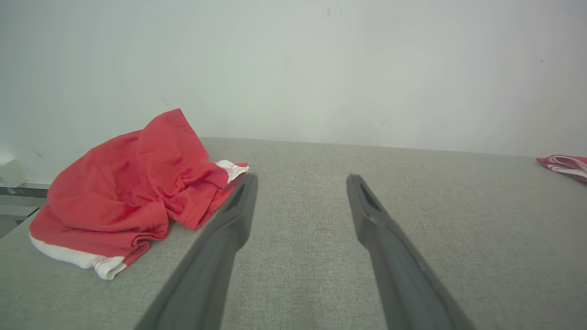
[request] pixel column 501, row 141 vs pixel column 213, row 157, which is further away
Answer in JSON.
[reply] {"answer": "pixel column 501, row 141"}
[request] Any idea how far pixel column 374, row 228 is from pixel column 318, row 247? Measure in inches. A rough figure will do. Answer in JSON.
[reply] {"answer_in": 6}
[request] What's the z-distance of pixel column 374, row 228 from the camera? Measure in inches. A rough figure will do. Answer in JSON.
[reply] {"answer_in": 3}
[request] Tell me the distance from the viewpoint to pixel column 232, row 224. Measure in inches. A rough figure will do. Answer in JSON.
[reply] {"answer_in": 3}
[request] What is the distance between the camera and pixel column 481, row 116? Measure in inches. A rough figure will do. Answer in JSON.
[reply] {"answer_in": 23}
